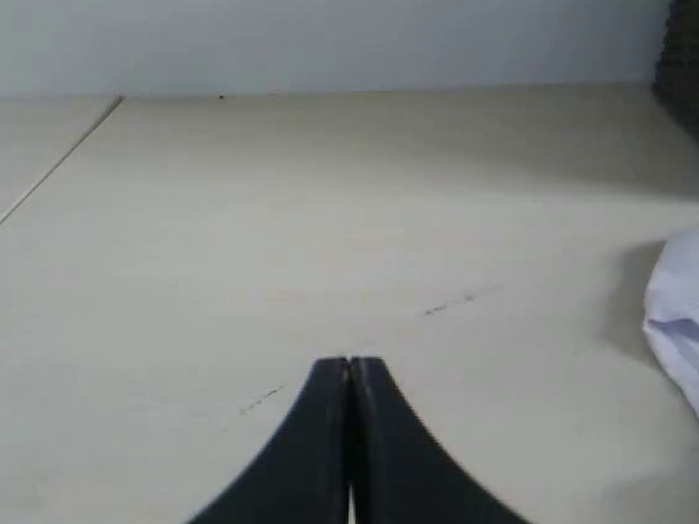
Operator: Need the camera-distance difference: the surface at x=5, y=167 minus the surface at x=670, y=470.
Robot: Roughly 0.280 metres.
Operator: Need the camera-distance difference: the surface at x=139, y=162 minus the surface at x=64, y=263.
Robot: Roughly 0.116 metres.
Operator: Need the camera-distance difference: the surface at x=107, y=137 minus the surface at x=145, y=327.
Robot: Roughly 0.221 metres.
